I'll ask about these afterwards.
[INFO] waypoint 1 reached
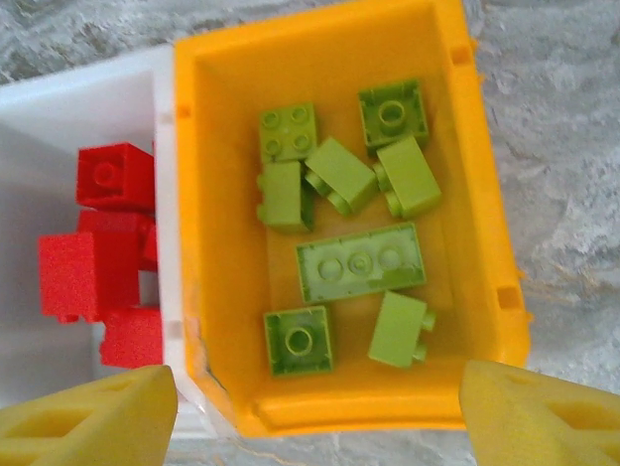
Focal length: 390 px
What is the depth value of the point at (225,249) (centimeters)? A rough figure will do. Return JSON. {"answer_cm": 17}
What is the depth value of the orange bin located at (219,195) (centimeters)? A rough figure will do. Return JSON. {"answer_cm": 17}
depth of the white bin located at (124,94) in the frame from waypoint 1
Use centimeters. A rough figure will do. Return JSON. {"answer_cm": 19}
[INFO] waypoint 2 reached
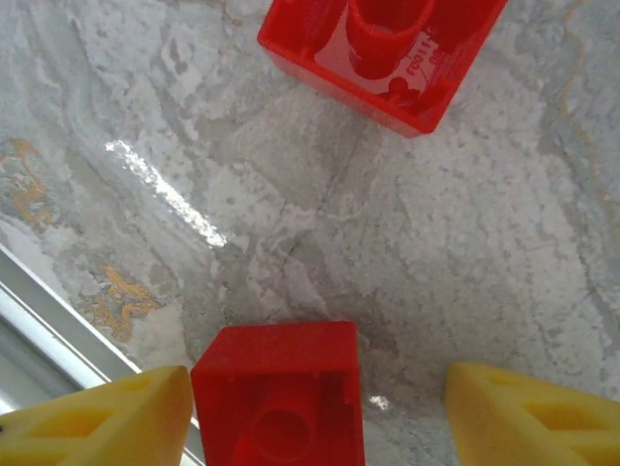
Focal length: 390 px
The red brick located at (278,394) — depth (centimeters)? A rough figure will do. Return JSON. {"answer_cm": 8}
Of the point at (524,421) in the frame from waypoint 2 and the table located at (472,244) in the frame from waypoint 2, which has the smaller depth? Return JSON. {"answer": "point at (524,421) in the frame from waypoint 2"}
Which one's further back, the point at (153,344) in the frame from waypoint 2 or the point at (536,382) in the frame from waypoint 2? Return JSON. {"answer": "point at (153,344) in the frame from waypoint 2"}
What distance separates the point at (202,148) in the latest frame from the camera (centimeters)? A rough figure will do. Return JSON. {"answer_cm": 9}
